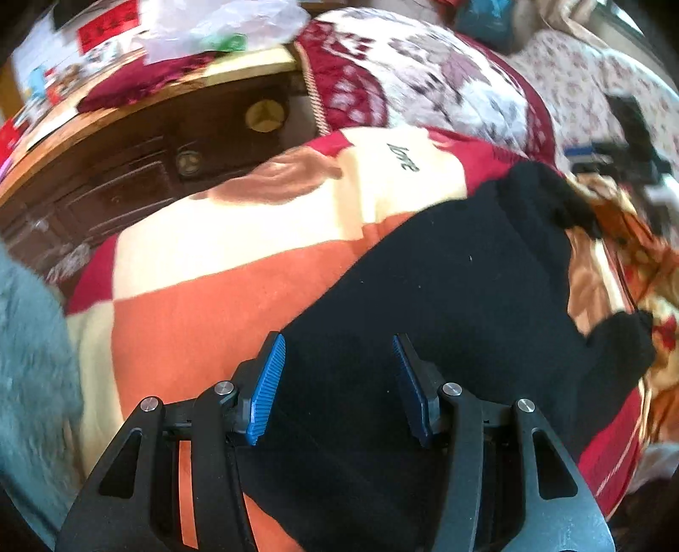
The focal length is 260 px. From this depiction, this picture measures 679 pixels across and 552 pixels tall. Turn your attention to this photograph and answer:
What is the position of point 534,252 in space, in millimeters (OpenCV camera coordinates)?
(156, -19, 161)

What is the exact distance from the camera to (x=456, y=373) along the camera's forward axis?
0.126 m

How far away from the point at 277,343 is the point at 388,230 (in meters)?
0.110

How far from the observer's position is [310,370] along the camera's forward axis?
122 mm

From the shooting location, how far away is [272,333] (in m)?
0.116

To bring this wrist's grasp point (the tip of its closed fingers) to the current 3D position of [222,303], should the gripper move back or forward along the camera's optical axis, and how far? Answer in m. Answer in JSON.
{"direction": "forward", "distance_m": 0.024}

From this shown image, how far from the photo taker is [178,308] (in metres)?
0.149

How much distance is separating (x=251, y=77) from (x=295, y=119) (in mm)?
148

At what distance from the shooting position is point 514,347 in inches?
5.21

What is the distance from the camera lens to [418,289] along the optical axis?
0.144 metres

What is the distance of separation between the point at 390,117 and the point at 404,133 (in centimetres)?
5.4

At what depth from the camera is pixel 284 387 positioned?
118 millimetres

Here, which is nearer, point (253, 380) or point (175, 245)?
point (253, 380)

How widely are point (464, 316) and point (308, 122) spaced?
0.530 m

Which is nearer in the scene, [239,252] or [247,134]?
[239,252]

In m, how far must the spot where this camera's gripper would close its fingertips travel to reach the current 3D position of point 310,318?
0.019

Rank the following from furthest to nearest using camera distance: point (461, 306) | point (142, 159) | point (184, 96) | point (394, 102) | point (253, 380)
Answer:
point (142, 159), point (184, 96), point (394, 102), point (461, 306), point (253, 380)

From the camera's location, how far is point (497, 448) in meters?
0.062

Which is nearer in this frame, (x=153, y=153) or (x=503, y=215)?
(x=503, y=215)

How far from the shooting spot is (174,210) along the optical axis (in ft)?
0.598

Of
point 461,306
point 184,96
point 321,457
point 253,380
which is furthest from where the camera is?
point 184,96

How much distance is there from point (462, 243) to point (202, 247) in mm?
180

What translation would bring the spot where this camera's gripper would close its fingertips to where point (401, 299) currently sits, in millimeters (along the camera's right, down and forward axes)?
(36, -23, 10)

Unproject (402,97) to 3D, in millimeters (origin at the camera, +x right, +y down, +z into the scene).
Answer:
(88, -241, 282)

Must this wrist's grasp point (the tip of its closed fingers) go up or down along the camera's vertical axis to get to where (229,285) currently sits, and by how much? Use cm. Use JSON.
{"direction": "up", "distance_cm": 3.0}

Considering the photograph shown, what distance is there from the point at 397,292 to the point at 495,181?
16.8cm

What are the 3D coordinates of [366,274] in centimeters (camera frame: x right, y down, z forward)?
(1.7, -0.2, 14.5)
